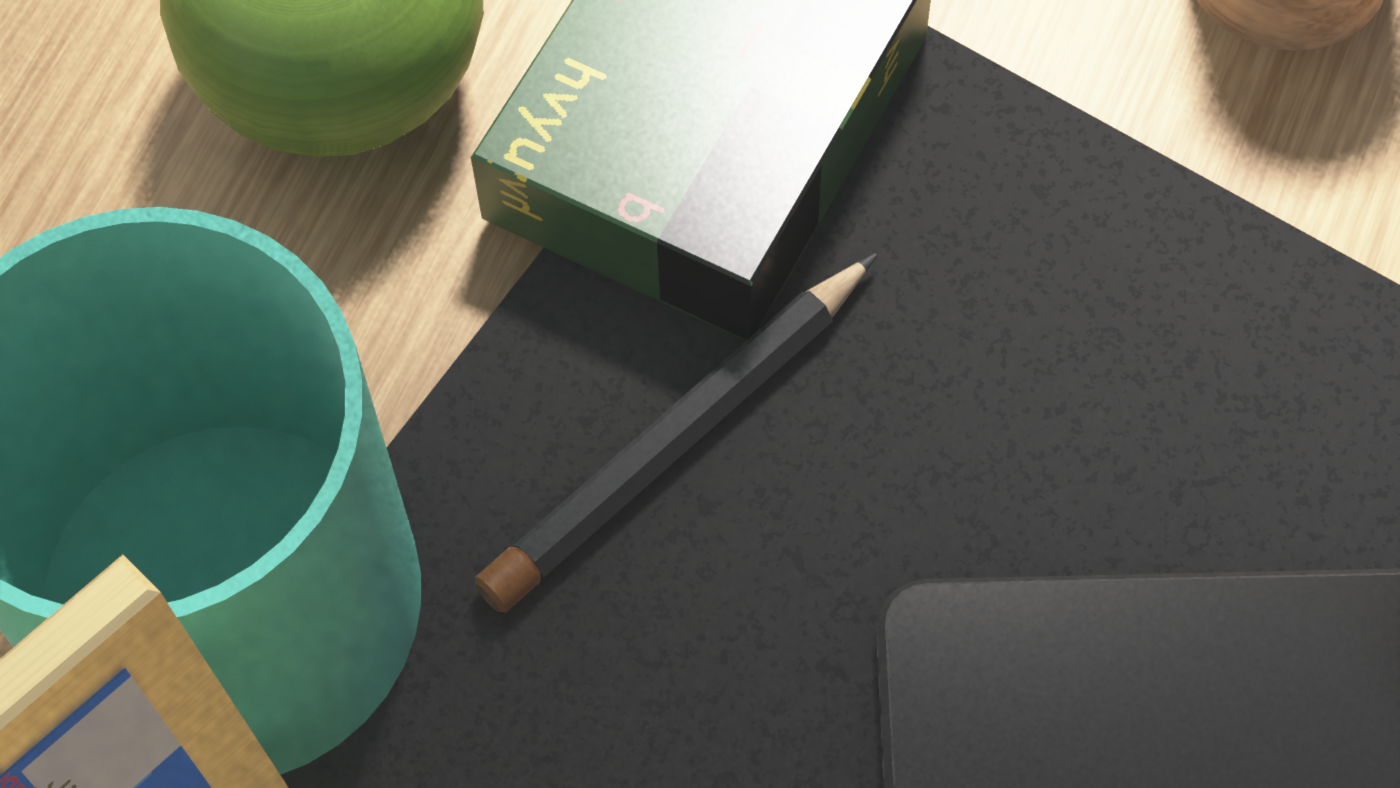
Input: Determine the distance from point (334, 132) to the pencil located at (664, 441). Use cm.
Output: Around 9.8 cm
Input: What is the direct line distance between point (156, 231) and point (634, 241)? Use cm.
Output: Around 11.4 cm
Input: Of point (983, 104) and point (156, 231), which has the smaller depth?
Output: Point (156, 231)
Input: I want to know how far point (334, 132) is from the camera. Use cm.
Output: Around 56.4 cm
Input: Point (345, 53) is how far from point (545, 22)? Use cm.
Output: Around 7.7 cm
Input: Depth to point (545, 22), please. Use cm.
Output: Around 61.4 cm
